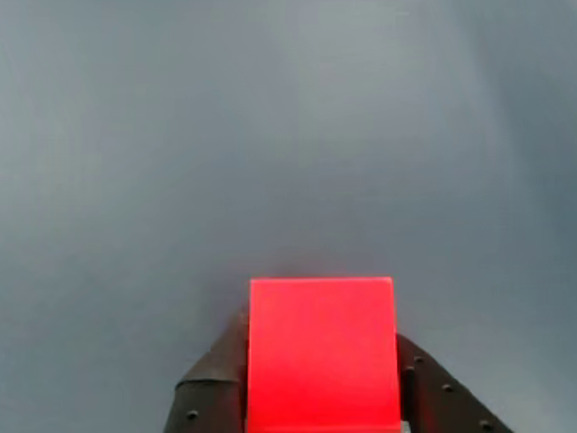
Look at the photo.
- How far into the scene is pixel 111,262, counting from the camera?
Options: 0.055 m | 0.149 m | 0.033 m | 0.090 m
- 0.149 m
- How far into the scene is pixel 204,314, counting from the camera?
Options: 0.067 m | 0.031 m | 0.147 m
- 0.147 m
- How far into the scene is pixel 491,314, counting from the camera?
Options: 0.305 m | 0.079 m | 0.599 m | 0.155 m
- 0.155 m
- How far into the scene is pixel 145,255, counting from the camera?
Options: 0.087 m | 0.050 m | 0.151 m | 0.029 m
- 0.151 m
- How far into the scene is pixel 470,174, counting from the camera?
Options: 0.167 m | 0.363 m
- 0.167 m
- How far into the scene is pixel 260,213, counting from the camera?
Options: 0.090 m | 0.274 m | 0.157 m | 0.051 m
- 0.157 m
